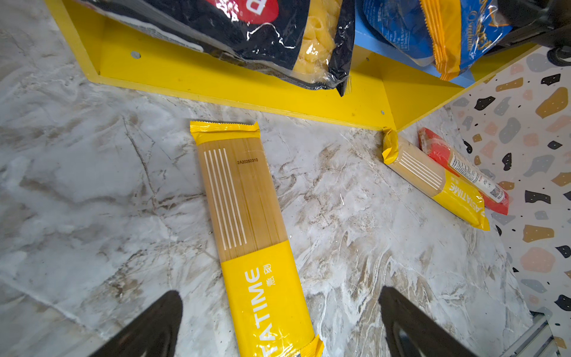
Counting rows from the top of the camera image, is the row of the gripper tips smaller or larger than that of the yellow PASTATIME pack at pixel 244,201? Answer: Larger.
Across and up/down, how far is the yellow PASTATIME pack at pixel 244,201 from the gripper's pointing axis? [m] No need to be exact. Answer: Left: 0.04 m and down: 0.03 m.
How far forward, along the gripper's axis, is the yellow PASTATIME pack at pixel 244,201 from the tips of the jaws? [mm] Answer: 147 mm.
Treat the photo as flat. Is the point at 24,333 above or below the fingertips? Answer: Below.
